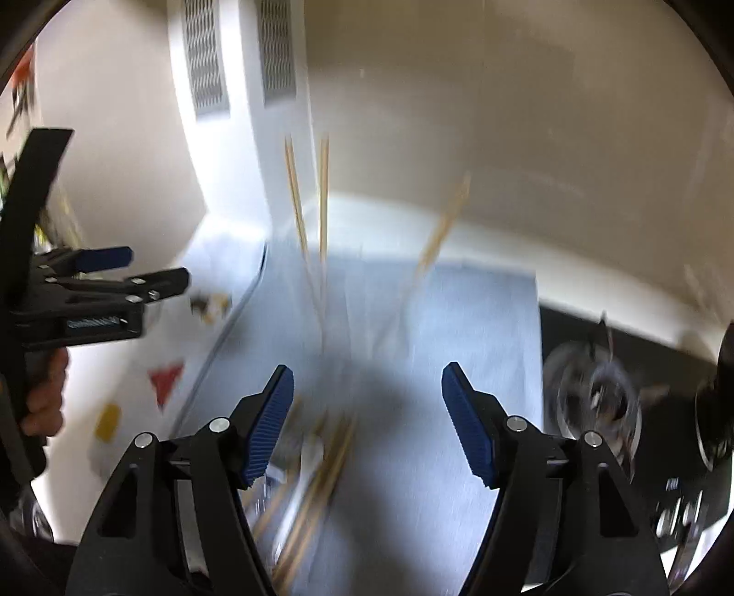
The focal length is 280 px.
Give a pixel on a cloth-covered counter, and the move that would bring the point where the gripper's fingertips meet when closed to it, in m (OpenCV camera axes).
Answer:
(482, 321), offset (0.149, -0.012, 0.217)

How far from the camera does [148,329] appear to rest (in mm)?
346

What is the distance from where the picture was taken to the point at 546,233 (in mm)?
394

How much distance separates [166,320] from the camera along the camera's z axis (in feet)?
1.178

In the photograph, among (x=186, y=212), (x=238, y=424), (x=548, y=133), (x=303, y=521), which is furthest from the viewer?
(x=186, y=212)

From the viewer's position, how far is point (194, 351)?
33.5 cm

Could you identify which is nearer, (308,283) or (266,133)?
(266,133)

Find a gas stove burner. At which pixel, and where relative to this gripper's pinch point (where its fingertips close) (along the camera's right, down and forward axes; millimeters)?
[597,394], offset (276, 75, 113)

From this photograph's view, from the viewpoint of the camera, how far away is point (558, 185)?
1.083 ft

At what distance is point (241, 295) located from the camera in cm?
40.5

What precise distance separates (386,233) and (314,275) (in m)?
0.161

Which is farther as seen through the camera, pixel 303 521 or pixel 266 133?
pixel 266 133

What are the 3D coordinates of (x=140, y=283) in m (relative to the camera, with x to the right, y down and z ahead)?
(-0.124, -0.010, 0.119)

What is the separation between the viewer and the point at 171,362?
0.321 m

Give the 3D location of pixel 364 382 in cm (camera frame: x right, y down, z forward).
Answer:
(-0.2, 9.2, 31.6)

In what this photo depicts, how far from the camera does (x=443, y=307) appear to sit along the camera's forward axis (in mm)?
377

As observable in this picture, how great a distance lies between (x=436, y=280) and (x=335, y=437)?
0.261 meters

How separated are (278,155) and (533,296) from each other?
0.431m

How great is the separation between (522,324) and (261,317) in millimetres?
354
